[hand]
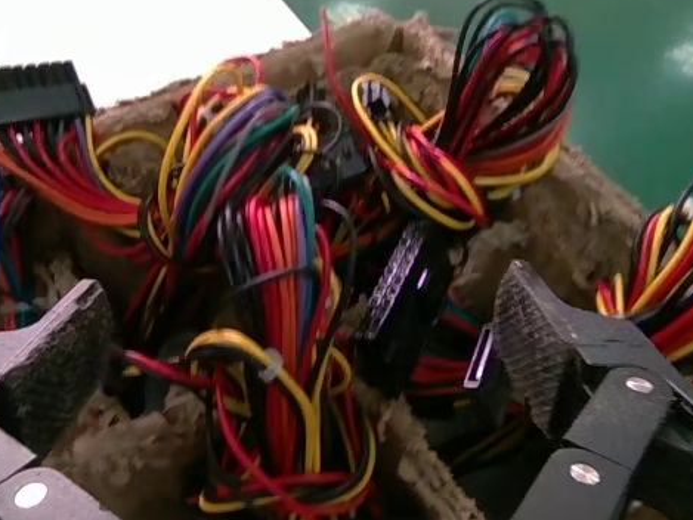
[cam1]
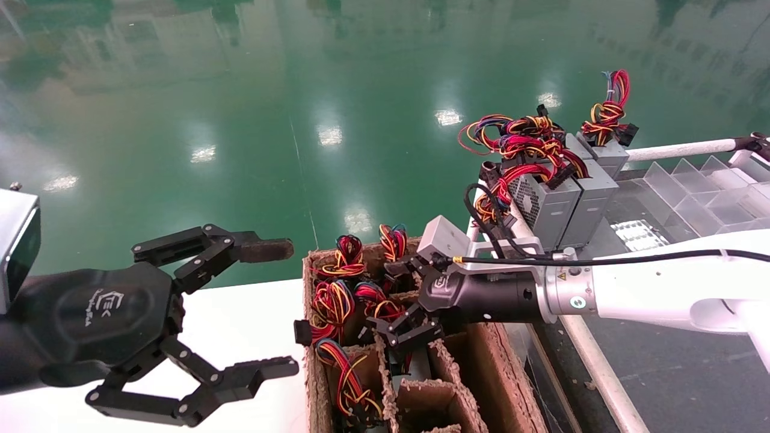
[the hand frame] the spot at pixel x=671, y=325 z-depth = 15.8 centimeters.
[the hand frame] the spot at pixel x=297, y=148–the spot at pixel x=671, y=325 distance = 10.8 centimeters.
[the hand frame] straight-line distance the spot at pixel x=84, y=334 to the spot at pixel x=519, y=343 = 9.2 centimeters.
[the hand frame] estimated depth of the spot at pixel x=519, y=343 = 14.4 centimeters.
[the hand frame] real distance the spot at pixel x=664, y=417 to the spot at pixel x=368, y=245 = 13.4 centimeters.
